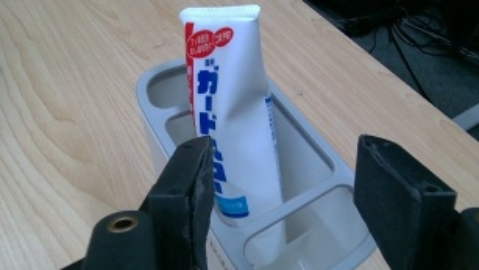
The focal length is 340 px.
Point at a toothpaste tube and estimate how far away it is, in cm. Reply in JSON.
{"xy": [228, 86], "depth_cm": 16.0}
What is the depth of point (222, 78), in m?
0.159
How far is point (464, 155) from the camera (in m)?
0.348
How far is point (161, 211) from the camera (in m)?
0.068
